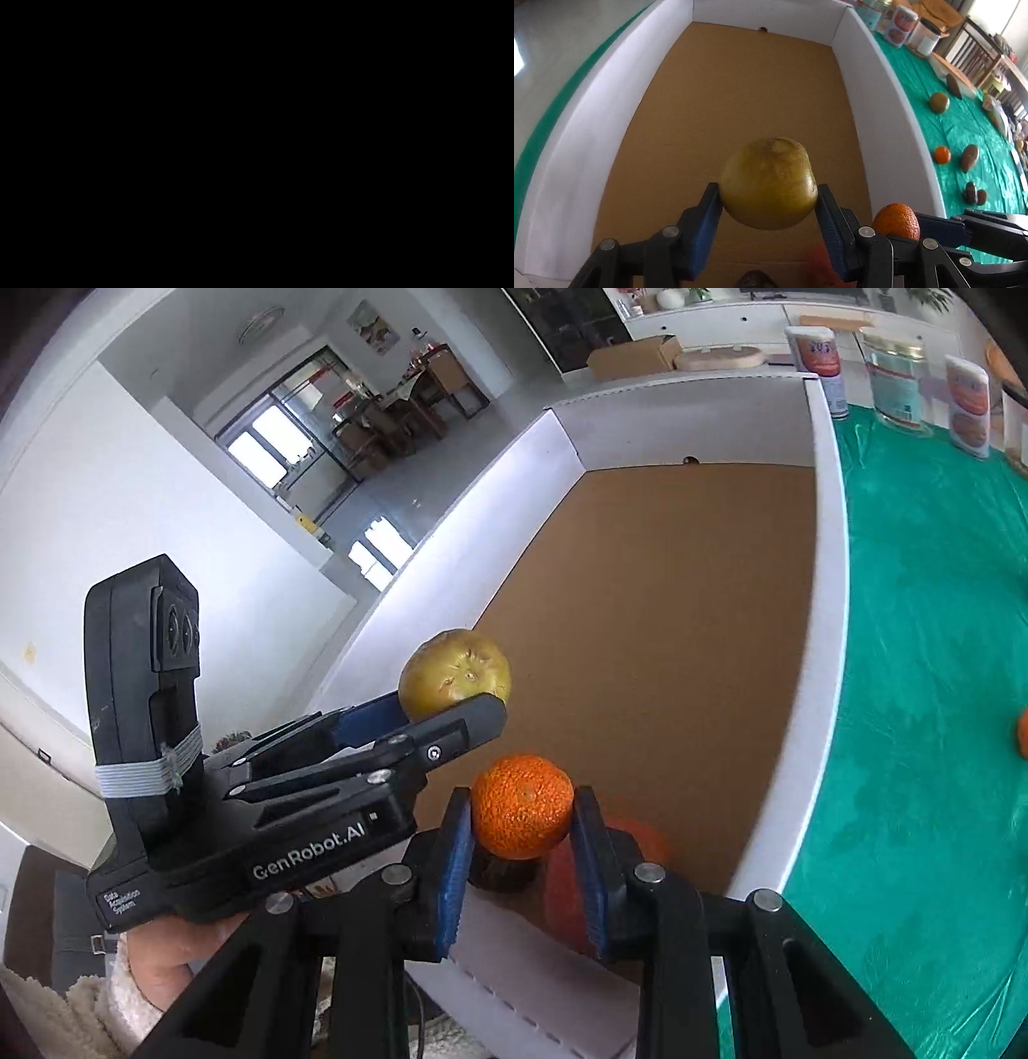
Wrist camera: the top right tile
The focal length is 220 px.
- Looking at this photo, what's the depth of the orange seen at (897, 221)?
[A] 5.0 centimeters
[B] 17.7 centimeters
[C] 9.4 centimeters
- [C] 9.4 centimeters
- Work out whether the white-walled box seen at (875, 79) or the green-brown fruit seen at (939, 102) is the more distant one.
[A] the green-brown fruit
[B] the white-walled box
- [A] the green-brown fruit
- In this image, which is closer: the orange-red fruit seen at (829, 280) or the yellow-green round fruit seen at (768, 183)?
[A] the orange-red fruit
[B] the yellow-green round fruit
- [B] the yellow-green round fruit
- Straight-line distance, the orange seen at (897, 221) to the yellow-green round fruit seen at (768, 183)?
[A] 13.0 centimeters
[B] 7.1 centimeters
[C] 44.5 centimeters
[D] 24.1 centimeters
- [B] 7.1 centimeters
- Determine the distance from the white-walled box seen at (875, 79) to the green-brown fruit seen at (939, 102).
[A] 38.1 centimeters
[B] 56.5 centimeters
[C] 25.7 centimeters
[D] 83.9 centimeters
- [C] 25.7 centimeters
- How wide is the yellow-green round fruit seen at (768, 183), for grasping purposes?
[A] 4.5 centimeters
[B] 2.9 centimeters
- [A] 4.5 centimeters
